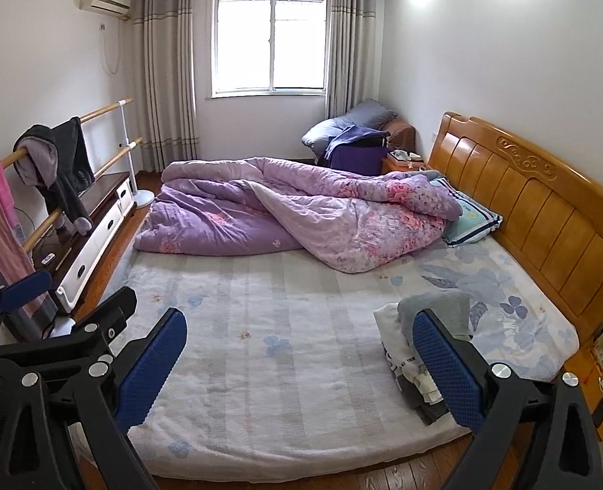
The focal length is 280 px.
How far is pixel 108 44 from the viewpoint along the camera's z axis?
1860 millimetres

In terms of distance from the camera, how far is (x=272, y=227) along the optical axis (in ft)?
4.275

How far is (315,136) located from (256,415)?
8.778ft

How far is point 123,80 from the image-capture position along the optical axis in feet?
7.847

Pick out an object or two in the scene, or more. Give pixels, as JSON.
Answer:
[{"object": "headboard", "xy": [541, 214]}]

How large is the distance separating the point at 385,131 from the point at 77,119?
2.646 meters

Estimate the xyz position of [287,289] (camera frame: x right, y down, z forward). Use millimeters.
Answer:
(-53, 172, 1082)

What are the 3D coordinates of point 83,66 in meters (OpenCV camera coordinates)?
(-1.972, -1.588, 1.585)

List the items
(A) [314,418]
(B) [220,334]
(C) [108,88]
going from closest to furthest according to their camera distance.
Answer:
(A) [314,418] → (B) [220,334] → (C) [108,88]

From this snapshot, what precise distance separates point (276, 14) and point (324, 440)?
3.770m

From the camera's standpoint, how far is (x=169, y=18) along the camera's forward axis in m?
2.119

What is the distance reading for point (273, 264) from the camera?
1.198m

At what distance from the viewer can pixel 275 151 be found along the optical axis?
335.8cm

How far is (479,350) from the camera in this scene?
0.822 m

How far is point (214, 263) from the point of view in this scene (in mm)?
1173

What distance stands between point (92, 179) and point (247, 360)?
5.608ft

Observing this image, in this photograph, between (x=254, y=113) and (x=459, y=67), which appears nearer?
(x=459, y=67)

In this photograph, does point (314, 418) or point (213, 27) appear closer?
point (314, 418)
